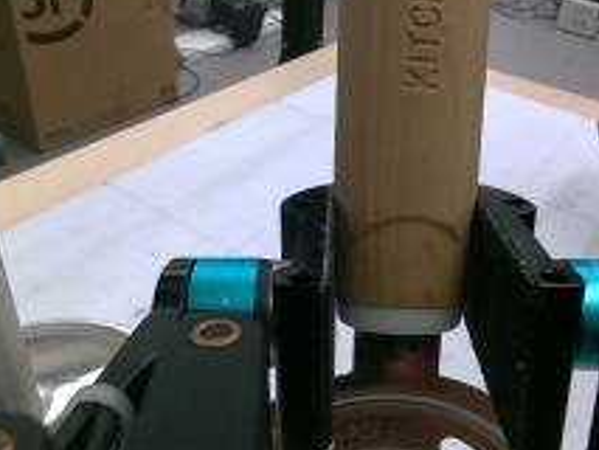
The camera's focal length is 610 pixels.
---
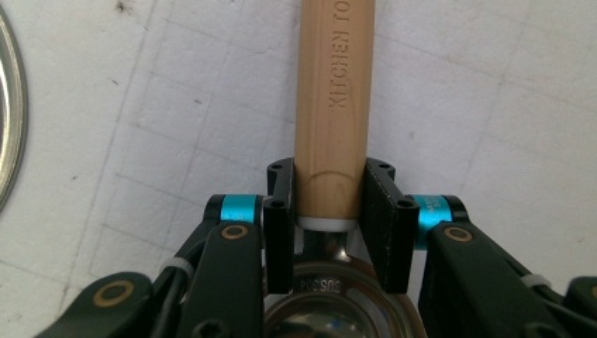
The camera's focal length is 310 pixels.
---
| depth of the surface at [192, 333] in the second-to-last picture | 7.0 cm |
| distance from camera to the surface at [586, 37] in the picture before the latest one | 303.0 cm |
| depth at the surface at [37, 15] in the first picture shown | 165.3 cm |
